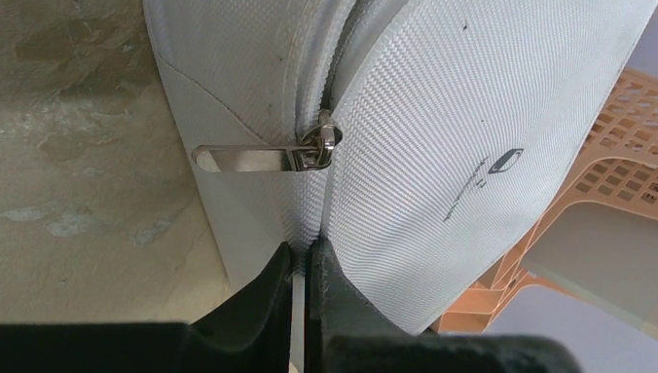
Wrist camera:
**Question:** The spot at (396, 271) is less than 100 millimetres from camera, true?
**Answer:** no

**Question:** The spot at (78, 239) is less than 410 millimetres from camera, true?
**Answer:** yes

**Question:** The spot at (171, 217) is less than 83 millimetres from camera, true?
**Answer:** no

**Question:** The spot at (40, 280) is less than 82 millimetres from camera, true?
**Answer:** no

**Question:** The spot at (484, 141) is less than 400 millimetres from camera, true?
**Answer:** yes

**Question:** The spot at (5, 288) is less than 80 millimetres from camera, true?
**Answer:** no

**Question:** Distance of the spot at (0, 306) from camera < 410 millimetres?
**Answer:** yes

